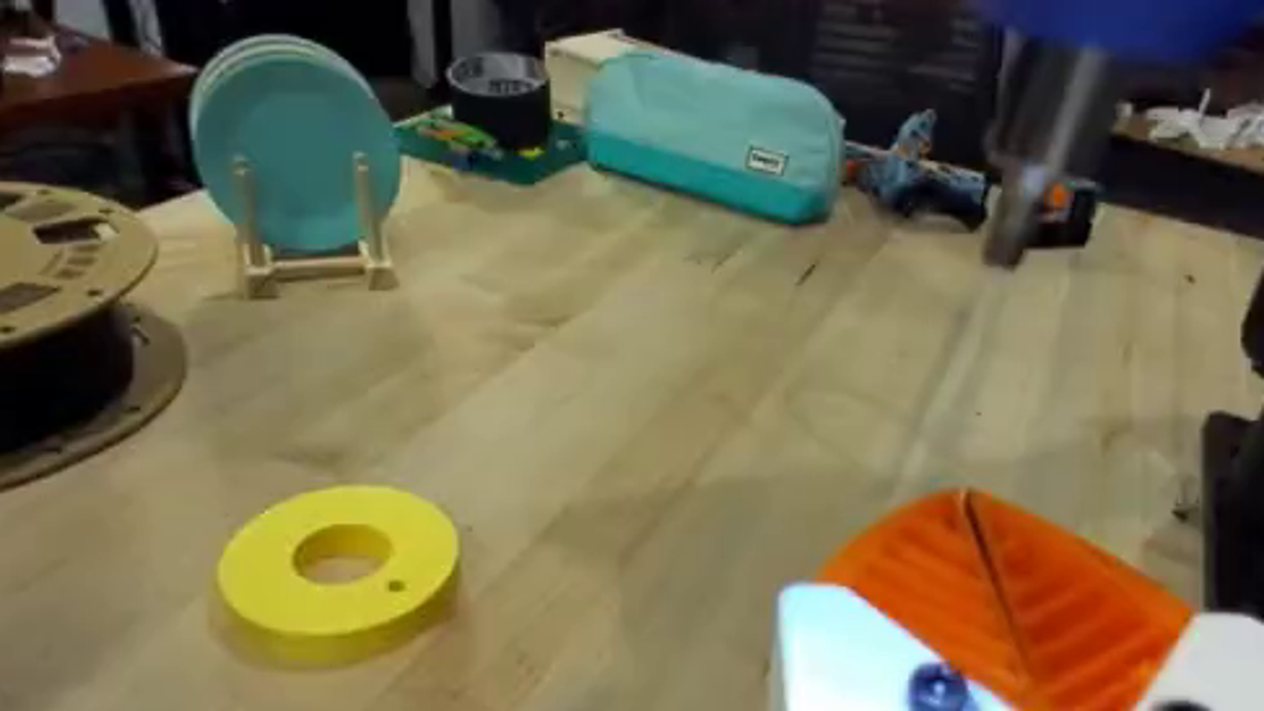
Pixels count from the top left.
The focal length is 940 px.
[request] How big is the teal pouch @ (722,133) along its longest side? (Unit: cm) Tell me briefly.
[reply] I'd put the teal pouch @ (722,133) at 22.1 cm.
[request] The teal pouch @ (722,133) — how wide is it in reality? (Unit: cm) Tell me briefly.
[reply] About 10.2 cm across.
